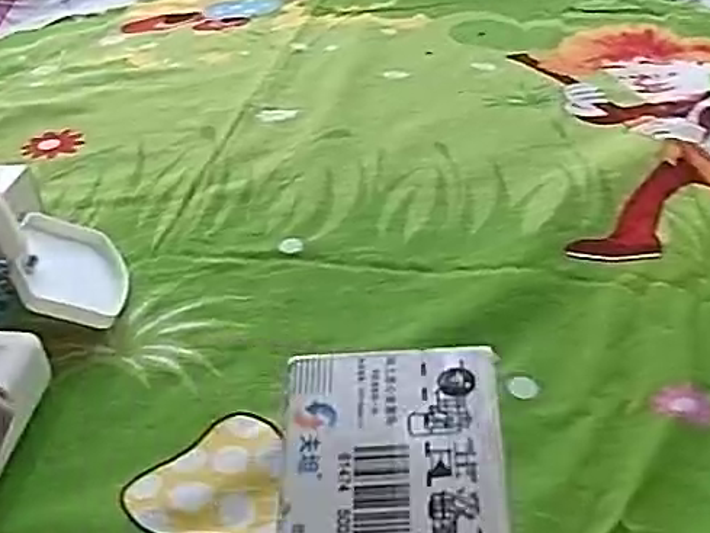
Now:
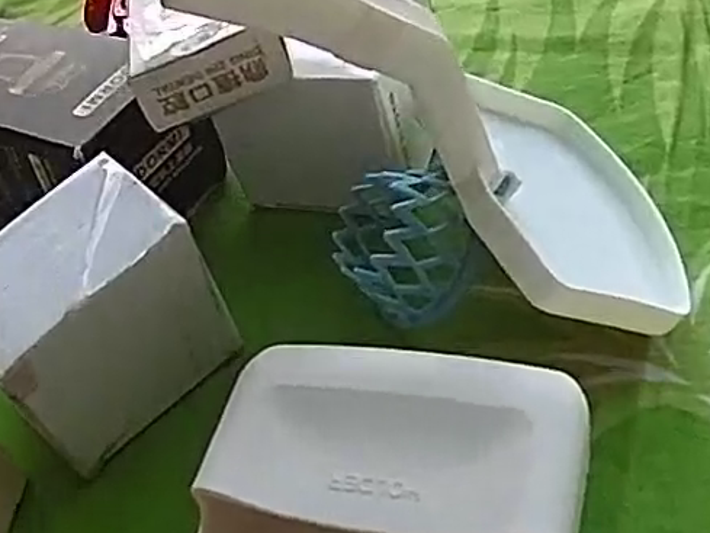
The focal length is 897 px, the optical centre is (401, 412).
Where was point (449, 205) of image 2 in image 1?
[5, 271]
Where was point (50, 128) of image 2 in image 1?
out of view
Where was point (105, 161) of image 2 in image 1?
out of view
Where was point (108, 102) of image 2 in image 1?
out of view
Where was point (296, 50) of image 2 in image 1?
out of view
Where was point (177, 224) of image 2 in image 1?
out of view
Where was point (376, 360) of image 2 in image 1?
out of view
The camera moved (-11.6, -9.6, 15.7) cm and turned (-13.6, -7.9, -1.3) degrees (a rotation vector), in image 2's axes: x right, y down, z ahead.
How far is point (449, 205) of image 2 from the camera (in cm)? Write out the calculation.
In image 1: (5, 271)
Lens distortion: too large to triangulate
Depth by eye: about 16.6 cm
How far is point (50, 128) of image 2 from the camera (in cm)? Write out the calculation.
In image 1: out of view, so can't triangulate
Depth by eye: about 17.4 cm
